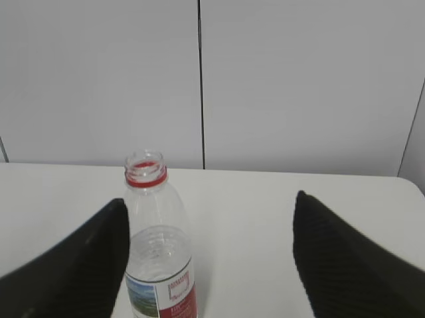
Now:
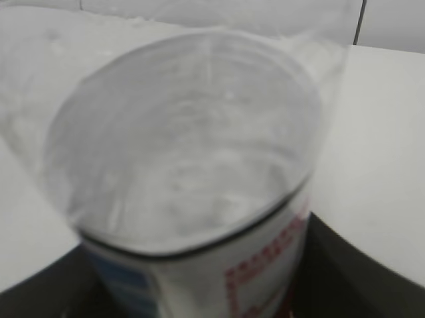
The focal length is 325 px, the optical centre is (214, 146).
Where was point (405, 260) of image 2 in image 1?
[222, 290]
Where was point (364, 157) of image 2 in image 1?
[207, 242]
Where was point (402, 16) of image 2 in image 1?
[224, 151]
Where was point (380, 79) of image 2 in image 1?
[215, 191]
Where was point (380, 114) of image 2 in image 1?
[215, 215]
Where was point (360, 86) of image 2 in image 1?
[205, 198]
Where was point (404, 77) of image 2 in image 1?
[227, 189]
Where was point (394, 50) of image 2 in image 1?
[223, 170]
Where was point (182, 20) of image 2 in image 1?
[92, 159]
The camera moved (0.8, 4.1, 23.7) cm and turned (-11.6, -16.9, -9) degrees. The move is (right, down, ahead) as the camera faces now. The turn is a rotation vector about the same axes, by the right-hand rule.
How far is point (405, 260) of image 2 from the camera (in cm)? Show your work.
Same point in image 1: (222, 290)
Lens distortion: small
With the camera's turn undone = (222, 290) rotated by (11.6, 16.9, 9) degrees = (300, 228)
Shift in x = 300 − 405 = -105 px
Pixels from centre = 300 − 214 = 86 px
Depth = (focal length × move right − pixels from centre × move ahead) ÷ shift = (325 × 0.8 − 86 × 23.7) ÷ (-105) = (260 − 2038.2) ÷ (-105) = -1778.2 ÷ (-105) = 16.9 cm
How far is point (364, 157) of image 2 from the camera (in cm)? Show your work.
Same point in image 1: (207, 242)
Lens distortion: small
With the camera's turn undone = (207, 242) rotated by (11.6, 16.9, 9) degrees = (293, 181)
Shift in x = 293 − 364 = -71 px
Pixels from centre = 293 − 214 = 79 px
Depth = (focal length × move right − pixels from centre × move ahead) ÷ shift = (325 × 0.8 − 79 × 23.7) ÷ (-71) = (260 − 1872.3) ÷ (-71) = -1612.3 ÷ (-71) = 22.7 cm
